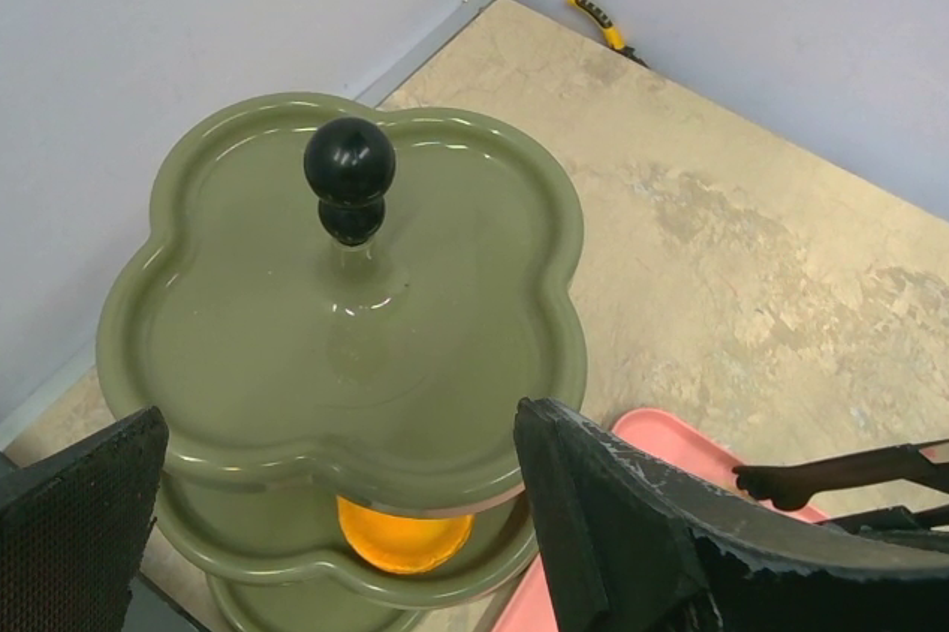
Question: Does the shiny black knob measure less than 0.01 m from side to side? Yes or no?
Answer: no

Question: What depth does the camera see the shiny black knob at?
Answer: about 0.198 m

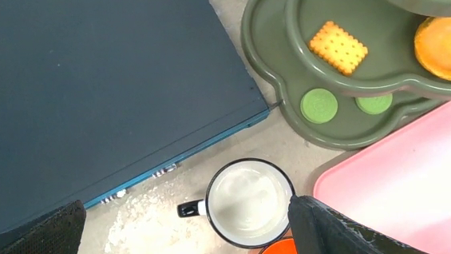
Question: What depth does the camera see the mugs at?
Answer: about 0.350 m

